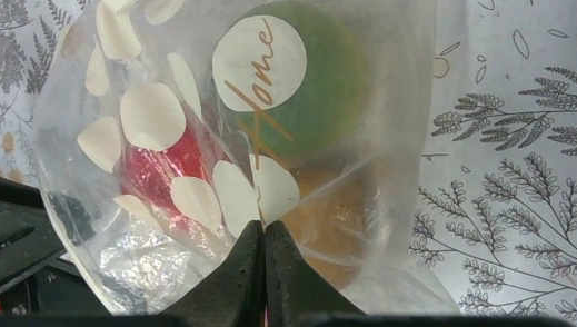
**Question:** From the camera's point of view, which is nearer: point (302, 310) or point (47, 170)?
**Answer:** point (302, 310)

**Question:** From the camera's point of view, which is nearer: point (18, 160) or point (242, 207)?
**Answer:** point (242, 207)

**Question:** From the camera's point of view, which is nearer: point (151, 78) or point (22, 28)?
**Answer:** point (151, 78)

